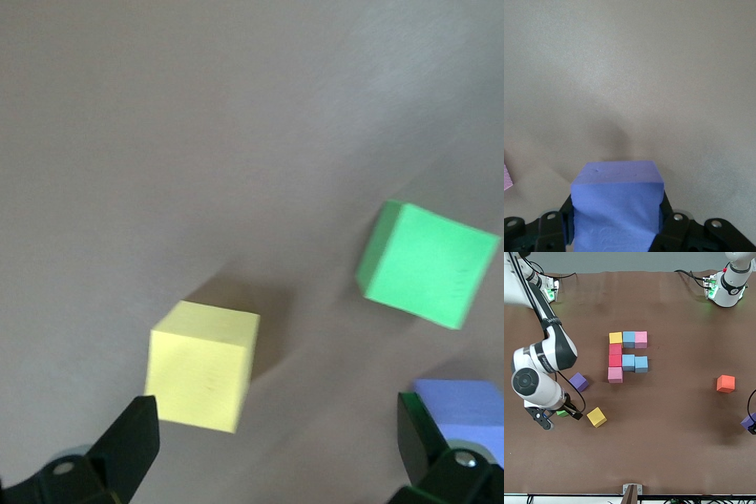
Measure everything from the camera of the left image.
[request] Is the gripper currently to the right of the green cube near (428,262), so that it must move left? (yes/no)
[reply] no
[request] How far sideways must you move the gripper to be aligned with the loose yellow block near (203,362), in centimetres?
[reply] Probably 5.1 cm to the left.
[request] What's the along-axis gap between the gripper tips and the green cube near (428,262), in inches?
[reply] It's 3.2 in.
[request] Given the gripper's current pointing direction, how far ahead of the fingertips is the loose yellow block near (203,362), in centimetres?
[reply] Around 8.7 cm to go.
